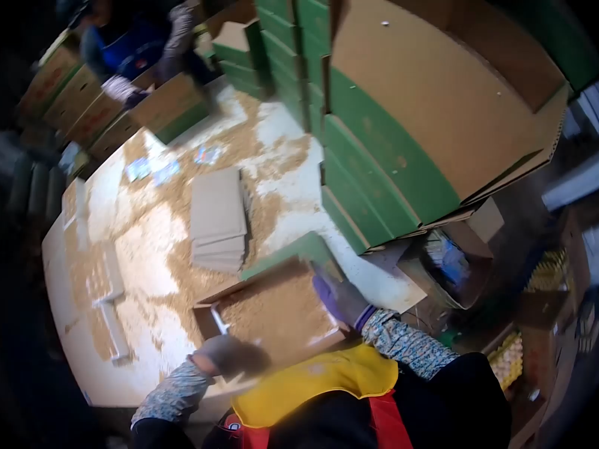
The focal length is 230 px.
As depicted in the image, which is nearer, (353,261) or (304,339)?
(304,339)

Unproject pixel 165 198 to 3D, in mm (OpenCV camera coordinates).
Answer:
(-511, -97, 771)

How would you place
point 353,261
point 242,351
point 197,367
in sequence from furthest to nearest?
point 353,261, point 242,351, point 197,367

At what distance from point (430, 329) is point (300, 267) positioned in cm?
126.5

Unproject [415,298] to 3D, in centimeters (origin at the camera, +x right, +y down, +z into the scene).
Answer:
(36.7, 23.3, 63.2)

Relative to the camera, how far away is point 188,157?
2.601ft

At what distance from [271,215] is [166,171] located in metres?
0.486

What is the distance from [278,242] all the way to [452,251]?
0.542 m

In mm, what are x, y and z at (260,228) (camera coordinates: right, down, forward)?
(-122, 14, 713)

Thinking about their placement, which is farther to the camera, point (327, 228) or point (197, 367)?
point (327, 228)

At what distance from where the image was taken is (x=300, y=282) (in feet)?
1.638

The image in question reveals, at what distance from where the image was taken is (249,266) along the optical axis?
0.679 m

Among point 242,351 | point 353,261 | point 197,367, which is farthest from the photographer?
point 353,261

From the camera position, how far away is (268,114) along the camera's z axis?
80.5cm

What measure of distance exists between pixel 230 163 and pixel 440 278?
31.74 inches

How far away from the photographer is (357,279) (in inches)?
26.01

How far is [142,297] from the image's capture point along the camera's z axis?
720mm

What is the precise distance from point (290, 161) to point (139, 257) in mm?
691

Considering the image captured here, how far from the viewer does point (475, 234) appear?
494 mm

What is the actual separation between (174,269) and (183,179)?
337 mm

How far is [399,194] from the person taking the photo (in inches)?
9.81

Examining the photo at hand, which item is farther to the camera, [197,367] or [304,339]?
[304,339]

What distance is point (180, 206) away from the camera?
2.467 ft
